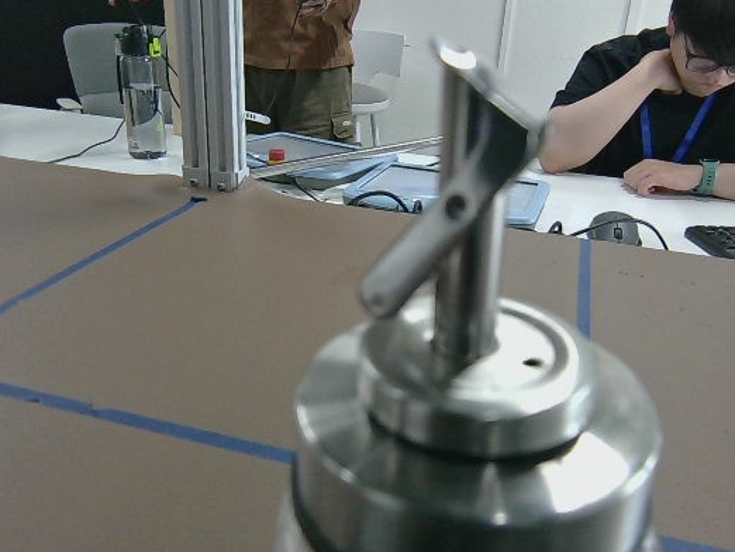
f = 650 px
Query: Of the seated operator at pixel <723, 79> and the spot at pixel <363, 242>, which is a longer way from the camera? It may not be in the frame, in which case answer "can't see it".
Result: the seated operator at pixel <723, 79>
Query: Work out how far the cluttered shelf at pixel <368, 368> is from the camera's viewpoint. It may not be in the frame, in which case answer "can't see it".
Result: can't see it
